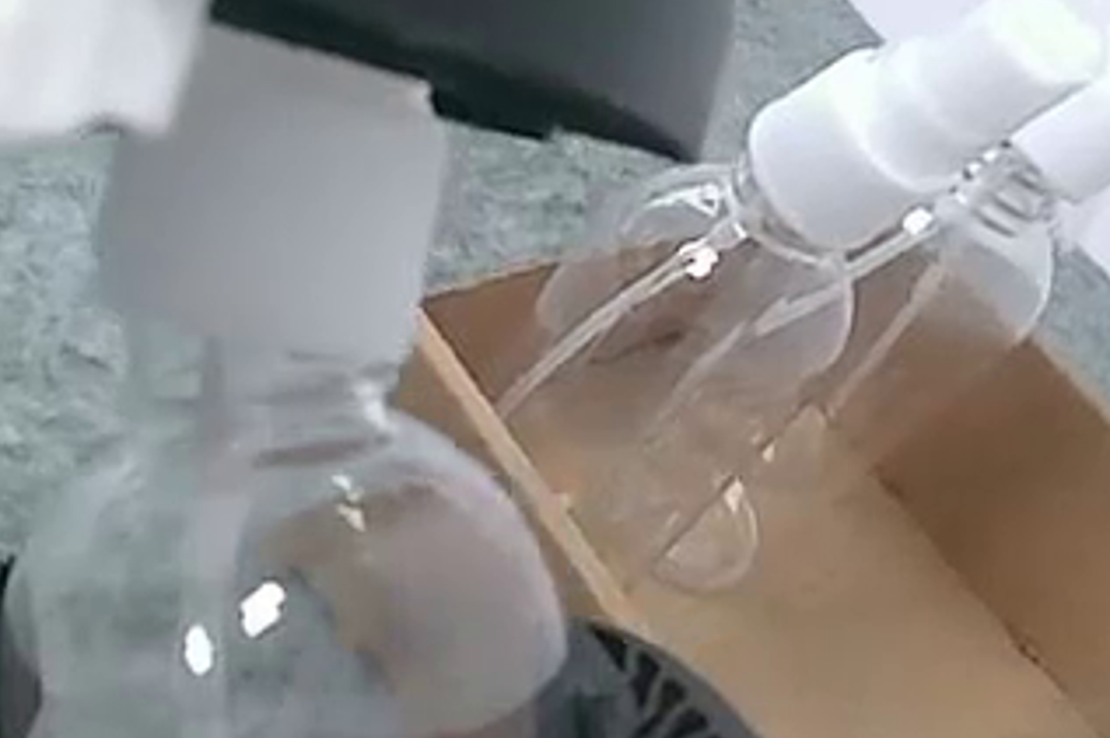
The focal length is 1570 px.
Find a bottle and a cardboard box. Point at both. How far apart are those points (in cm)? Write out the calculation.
Bottle: pixel (292, 725), depth ≈ 10.3 cm
Cardboard box: pixel (936, 620), depth ≈ 34.4 cm
Gap across the image ≈ 14.1 cm
Depth gap = 34.4 - 10.3 = 24.1 cm
Straight-line distance = sqrt(gap across the image^2 + depth gap^2) = sqrt(14.1^2 + 24.1^2) = 27.9 cm
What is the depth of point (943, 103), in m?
0.199
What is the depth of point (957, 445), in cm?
35.0
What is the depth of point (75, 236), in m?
0.309
